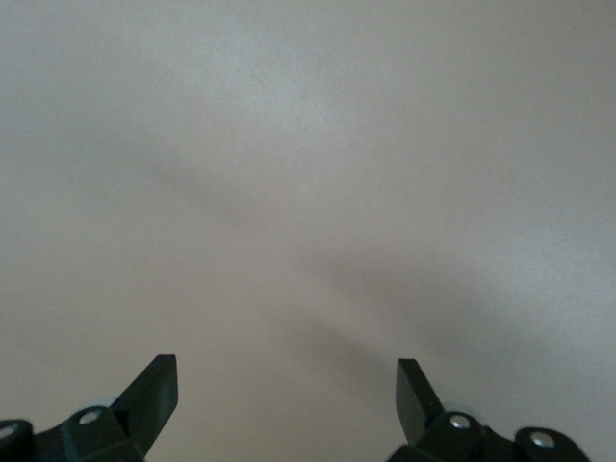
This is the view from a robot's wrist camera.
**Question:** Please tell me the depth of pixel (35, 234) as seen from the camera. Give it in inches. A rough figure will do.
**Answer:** 15 inches.

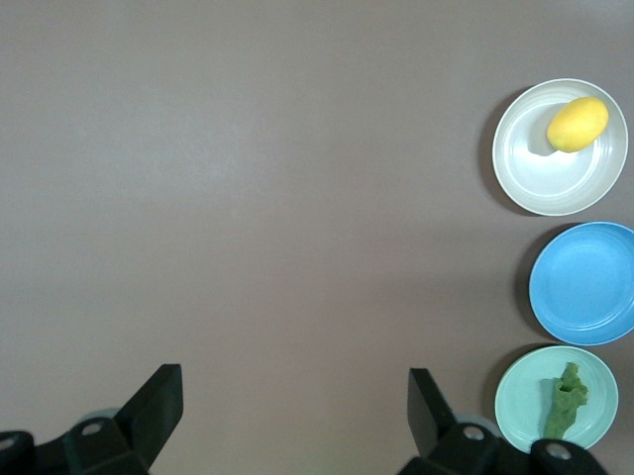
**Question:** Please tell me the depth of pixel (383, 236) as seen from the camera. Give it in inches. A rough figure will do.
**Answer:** 24 inches.

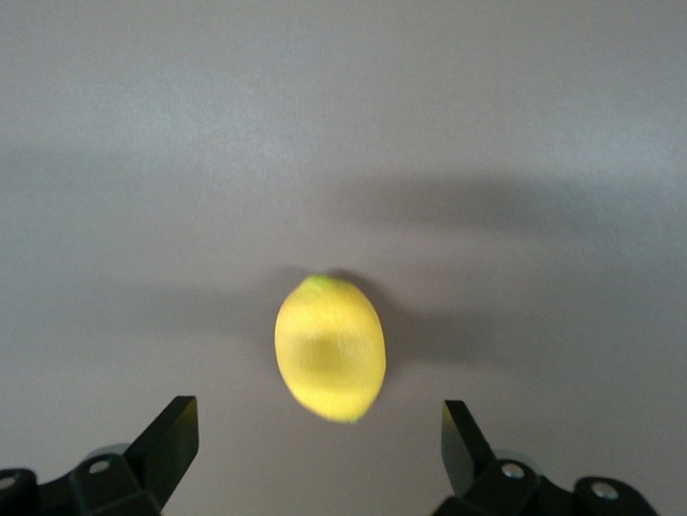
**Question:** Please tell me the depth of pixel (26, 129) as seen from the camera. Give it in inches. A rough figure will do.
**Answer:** 10 inches.

